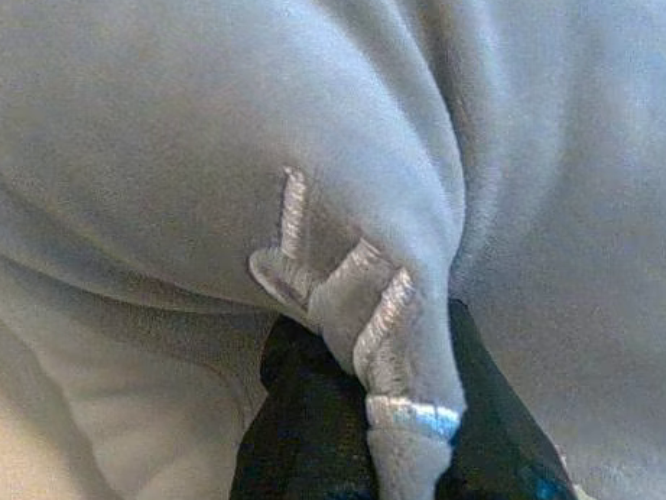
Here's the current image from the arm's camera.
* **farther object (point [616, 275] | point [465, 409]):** point [616, 275]
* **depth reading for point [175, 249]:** 0.078 meters
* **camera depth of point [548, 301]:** 0.096 meters
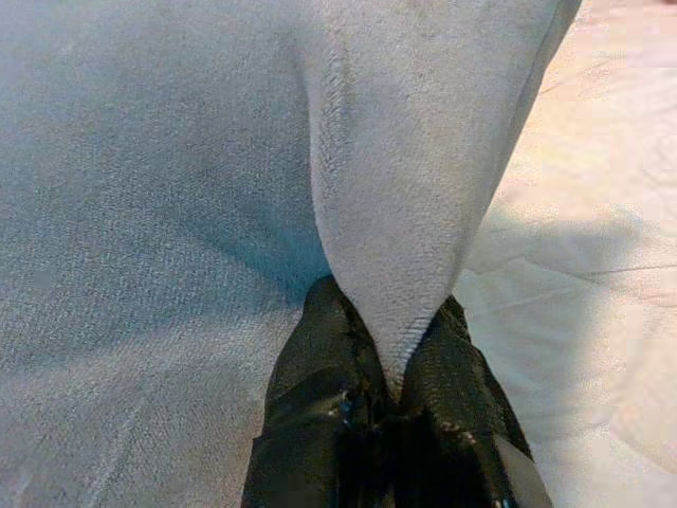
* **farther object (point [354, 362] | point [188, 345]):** point [188, 345]
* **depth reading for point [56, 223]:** 0.095 meters
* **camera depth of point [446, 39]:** 0.093 meters
